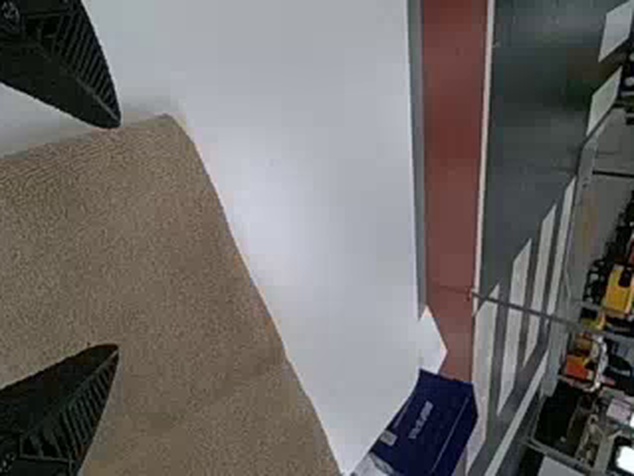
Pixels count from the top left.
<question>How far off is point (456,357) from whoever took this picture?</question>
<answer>Estimated at 376.6 centimeters.</answer>
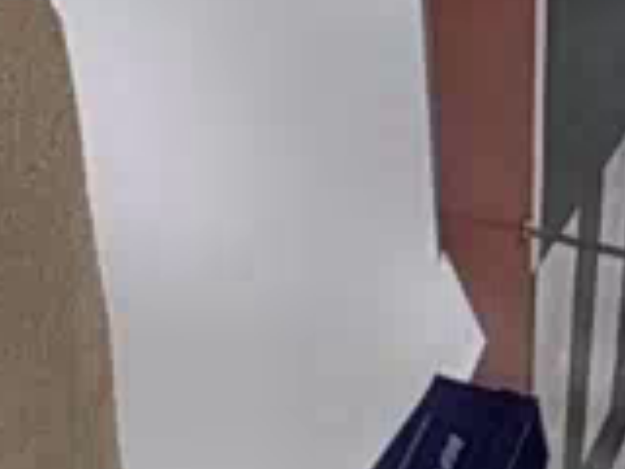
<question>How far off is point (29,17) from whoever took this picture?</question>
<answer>Estimated at 30.3 centimeters.</answer>
